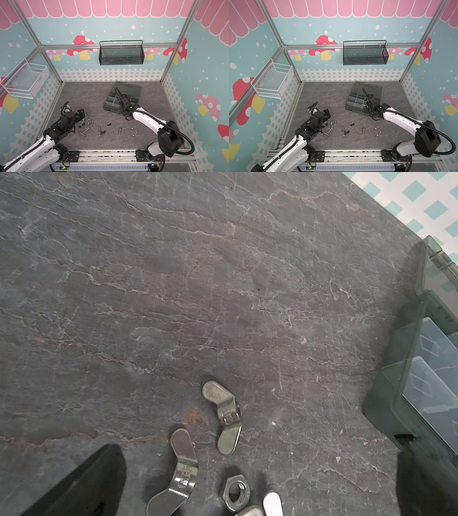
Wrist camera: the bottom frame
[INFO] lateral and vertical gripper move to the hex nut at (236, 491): Left: 0.6 in; down: 5.2 in.
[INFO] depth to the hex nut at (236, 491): 8.5 in.
